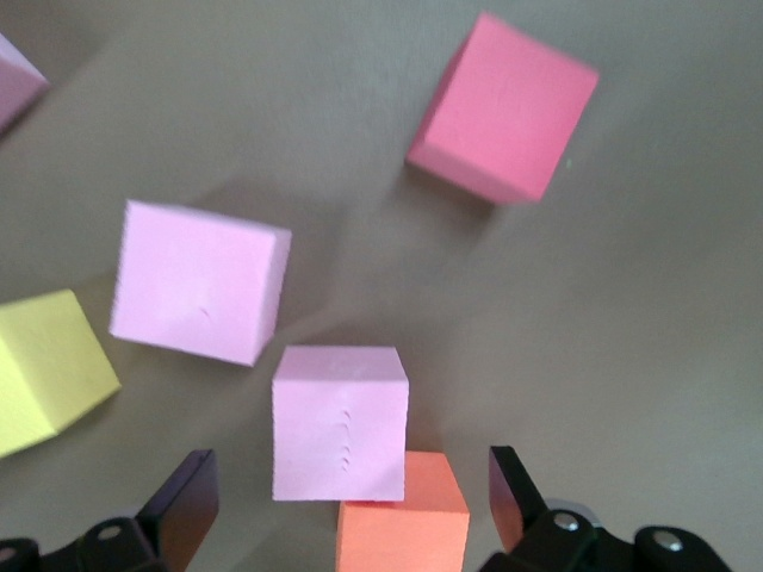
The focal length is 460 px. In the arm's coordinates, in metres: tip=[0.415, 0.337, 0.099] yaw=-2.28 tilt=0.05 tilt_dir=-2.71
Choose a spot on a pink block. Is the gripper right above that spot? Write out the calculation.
Pink block: at (340, 421)
Going straight down, the gripper lands at: (354, 403)
Error right in the picture ≈ -0.007 m
Error up in the picture ≈ -0.009 m
Picture right, in the arm's axes = (cos(yaw), sin(yaw)) = (cos(-2.28), sin(-2.28)) = (-0.651, -0.759)
Picture up, in the arm's axes = (-sin(yaw), cos(yaw)) = (0.759, -0.651)
Move = error right * picture right + error up * picture up = -0.007 * (-0.651, -0.759) + (-0.009) * (0.759, -0.651) = (-0.002, 0.011) m
Goal = tip + move = (0.415, 0.337) + (-0.002, 0.011) = (0.413, 0.348) m
Distance to move = sqrt((-0.002)^2 + 0.011^2) = 0.011 m
Lined up (within 0.02 m)? 0.011 < 0.02, so yes
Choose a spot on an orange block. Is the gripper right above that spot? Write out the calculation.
Orange block: at (401, 520)
Going straight down, the gripper lands at: (354, 403)
Error right in the picture ≈ 0.022 m
Error up in the picture ≈ -0.061 m
Picture right, in the arm's axes = (cos(yaw), sin(yaw)) = (cos(-2.28), sin(-2.28)) = (-0.651, -0.759)
Picture up, in the arm's axes = (-sin(yaw), cos(yaw)) = (0.759, -0.651)
Move = error right * picture right + error up * picture up = 0.022 * (-0.651, -0.759) + (-0.061) * (0.759, -0.651) = (-0.061, 0.023) m
Goal = tip + move = (0.415, 0.337) + (-0.061, 0.023) = (0.354, 0.360) m
Distance to move = sqrt((-0.061)^2 + 0.023^2) = 0.065 m
Lined up (within 0.02 m)? 0.065 >= 0.02, so no
